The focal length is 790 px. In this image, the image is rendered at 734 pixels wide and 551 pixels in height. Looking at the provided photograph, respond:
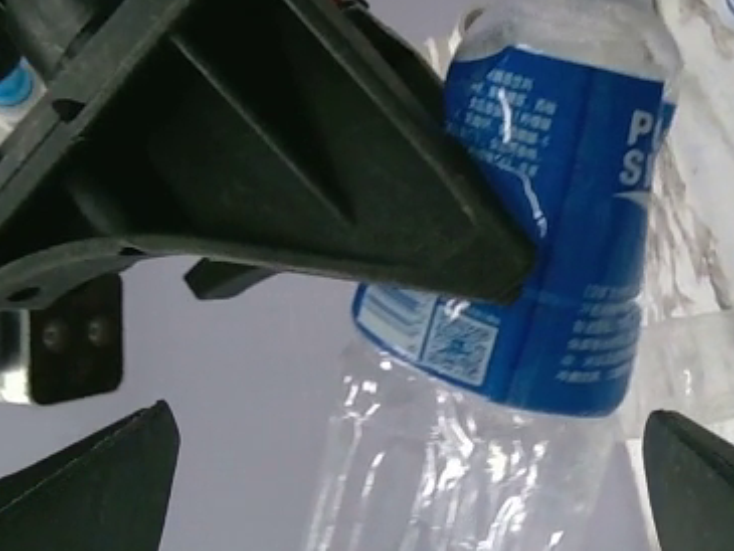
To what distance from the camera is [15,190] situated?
169 mm

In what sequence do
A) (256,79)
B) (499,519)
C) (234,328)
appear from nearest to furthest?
(256,79), (499,519), (234,328)

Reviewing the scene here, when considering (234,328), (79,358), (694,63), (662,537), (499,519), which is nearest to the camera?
(662,537)

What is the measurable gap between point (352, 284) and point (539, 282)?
2.175 ft

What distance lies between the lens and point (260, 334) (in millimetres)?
792

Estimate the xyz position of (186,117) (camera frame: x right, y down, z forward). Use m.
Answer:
(-0.036, -0.032, 0.167)

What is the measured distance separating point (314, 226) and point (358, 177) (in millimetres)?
13

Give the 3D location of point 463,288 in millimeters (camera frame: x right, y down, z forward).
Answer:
(18, 3, 149)

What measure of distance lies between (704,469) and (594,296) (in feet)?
0.15

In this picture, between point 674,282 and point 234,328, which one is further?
point 234,328

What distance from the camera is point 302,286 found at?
2.654 feet

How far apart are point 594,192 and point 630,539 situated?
27.05 inches

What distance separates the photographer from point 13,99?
49.5cm

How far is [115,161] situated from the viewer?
0.556 ft

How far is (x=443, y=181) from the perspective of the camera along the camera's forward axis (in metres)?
0.15

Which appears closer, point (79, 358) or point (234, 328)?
point (79, 358)

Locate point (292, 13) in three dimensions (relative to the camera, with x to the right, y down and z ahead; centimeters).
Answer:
(-1.4, -4.9, 15.3)

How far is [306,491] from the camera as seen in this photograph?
0.74 m

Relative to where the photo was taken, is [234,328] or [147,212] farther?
[234,328]

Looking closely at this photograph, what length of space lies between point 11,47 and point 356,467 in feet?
0.52

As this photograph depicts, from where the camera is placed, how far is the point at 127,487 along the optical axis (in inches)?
5.07

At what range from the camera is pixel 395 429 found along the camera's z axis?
17.7cm

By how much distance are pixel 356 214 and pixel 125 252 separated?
5.1 centimetres
